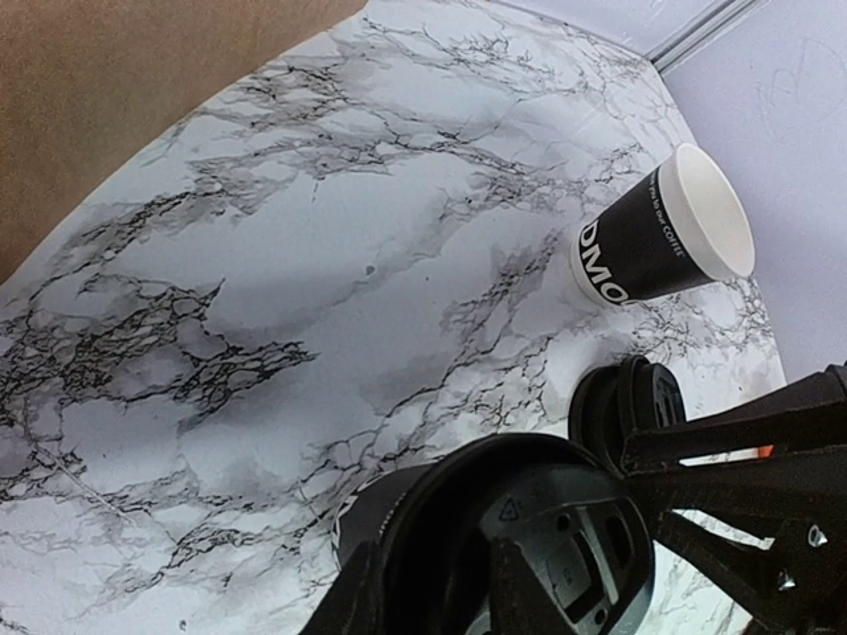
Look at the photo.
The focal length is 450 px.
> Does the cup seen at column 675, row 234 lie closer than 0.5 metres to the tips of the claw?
Yes.
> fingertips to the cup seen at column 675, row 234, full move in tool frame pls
0.135 metres to the right, 0.041 metres up and 0.160 metres forward.
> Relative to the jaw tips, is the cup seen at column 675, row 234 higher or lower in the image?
Higher.
